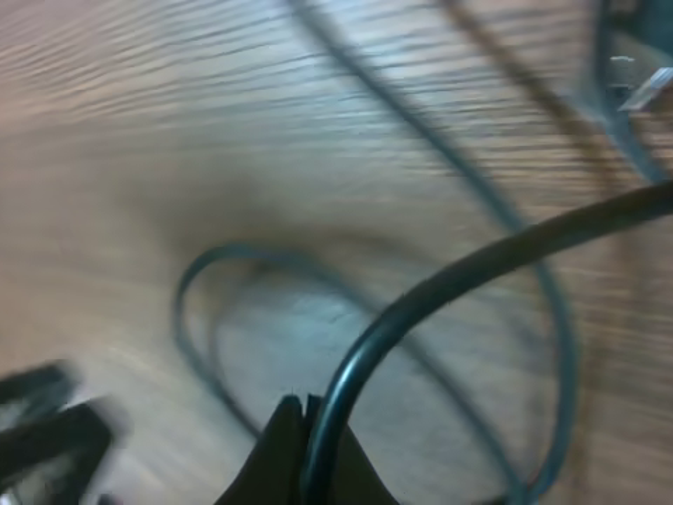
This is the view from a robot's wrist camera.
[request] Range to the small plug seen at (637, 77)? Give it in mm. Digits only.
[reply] 91
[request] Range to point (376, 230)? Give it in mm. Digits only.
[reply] 137
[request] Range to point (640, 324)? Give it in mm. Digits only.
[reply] 108
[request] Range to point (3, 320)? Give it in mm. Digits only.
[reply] 391
